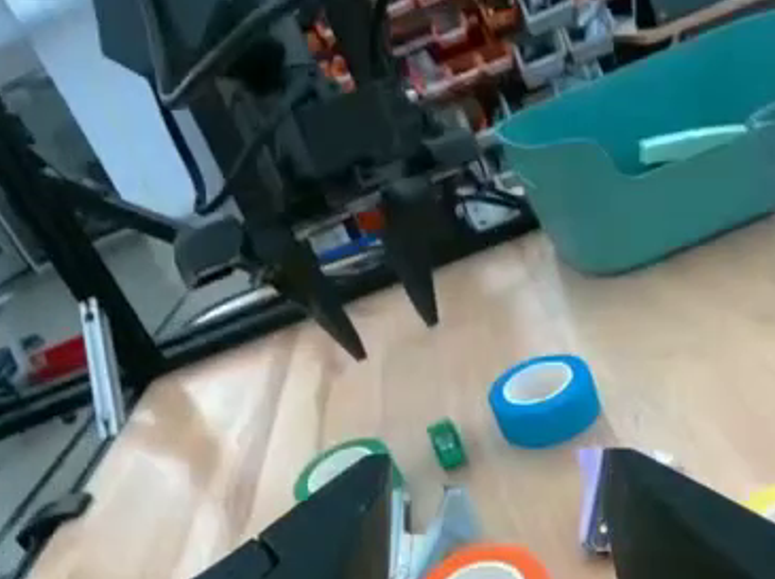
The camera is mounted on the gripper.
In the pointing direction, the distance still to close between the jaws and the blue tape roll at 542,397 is 30 centimeters.
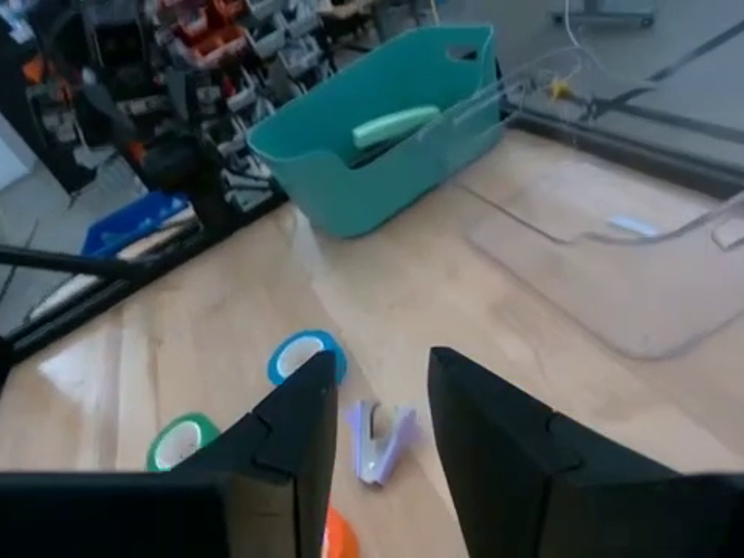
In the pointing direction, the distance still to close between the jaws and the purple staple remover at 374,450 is 18 centimeters.
